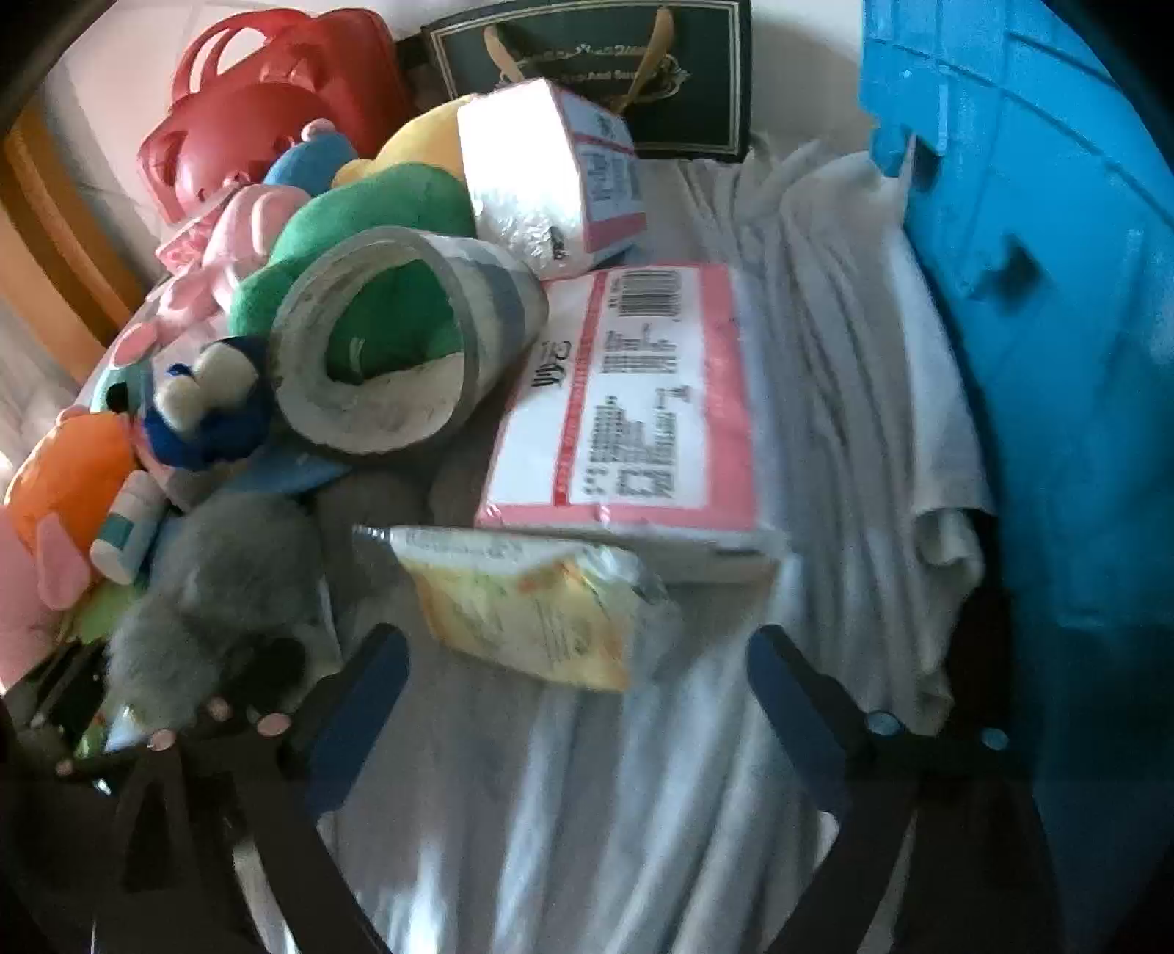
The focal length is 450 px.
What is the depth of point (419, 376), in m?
0.156
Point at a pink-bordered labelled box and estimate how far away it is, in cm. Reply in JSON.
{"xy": [646, 397], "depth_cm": 12.8}
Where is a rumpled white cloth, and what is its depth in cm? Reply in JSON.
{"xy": [844, 412], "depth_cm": 15.7}
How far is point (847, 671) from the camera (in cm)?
11.4
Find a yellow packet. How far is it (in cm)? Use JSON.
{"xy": [529, 602], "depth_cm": 12.1}
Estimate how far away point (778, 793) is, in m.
0.102
